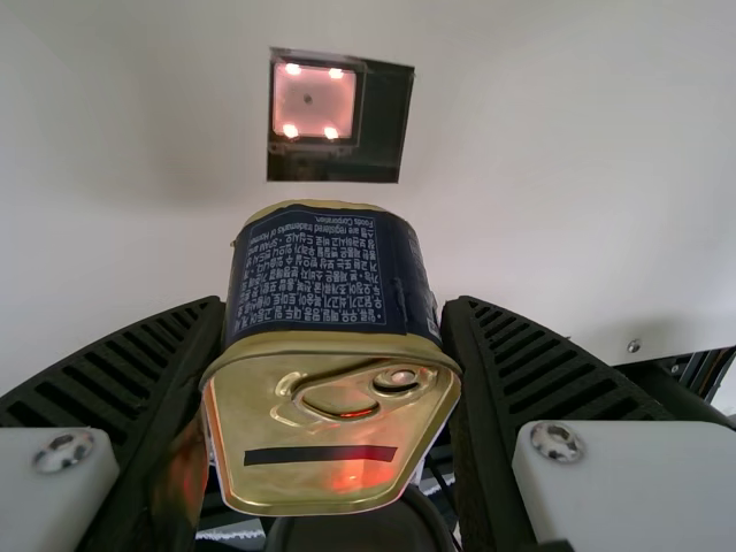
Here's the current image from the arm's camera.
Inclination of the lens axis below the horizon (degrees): 55
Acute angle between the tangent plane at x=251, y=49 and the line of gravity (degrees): 90
